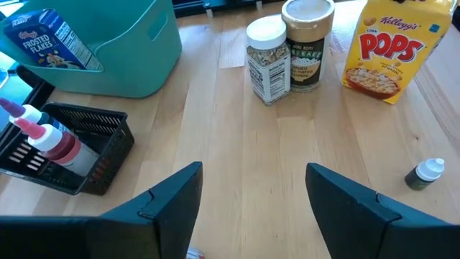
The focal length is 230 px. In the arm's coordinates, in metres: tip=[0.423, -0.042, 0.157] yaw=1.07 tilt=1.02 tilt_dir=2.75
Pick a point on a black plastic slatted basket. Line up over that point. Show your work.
Black plastic slatted basket: at (108, 160)
Where the gripper would land: (268, 246)
Gap right in the image ≈ -0.188 m
Gap up in the image ≈ 0.097 m
Image right, in the arm's axes = (cos(yaw), sin(yaw)) = (cos(1.07), sin(1.07)) = (0.480, 0.877)
Image up, in the arm's axes = (-sin(yaw), cos(yaw)) = (-0.877, 0.480)
Move = gap right × image right + gap up × image up = -0.188 × (0.480, 0.877) + 0.097 × (-0.877, 0.480) = (-0.175, -0.118) m
Goal = tip + move = (0.423, -0.042) + (-0.175, -0.118) = (0.248, -0.160) m
Distance to move = √((-0.175)² + (-0.118)²) = 0.211 m
Lined up to begin with (within 0.02 m)? 0.211 ≥ 0.02, so no
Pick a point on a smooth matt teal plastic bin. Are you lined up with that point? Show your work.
Smooth matt teal plastic bin: at (133, 53)
Where the gripper would land: (268, 246)
Gap right in the image ≈ -0.161 m
Gap up in the image ≈ 0.229 m
Image right, in the arm's axes = (cos(yaw), sin(yaw)) = (cos(1.07), sin(1.07)) = (0.480, 0.877)
Image up, in the arm's axes = (-sin(yaw), cos(yaw)) = (-0.877, 0.480)
Move = gap right × image right + gap up × image up = -0.161 × (0.480, 0.877) + 0.229 × (-0.877, 0.480) = (-0.278, -0.031) m
Goal = tip + move = (0.423, -0.042) + (-0.278, -0.031) = (0.145, -0.073) m
Distance to move = √((-0.278)² + (-0.031)²) = 0.280 m
Lined up (within 0.02 m)? 0.280 ≥ 0.02, so no
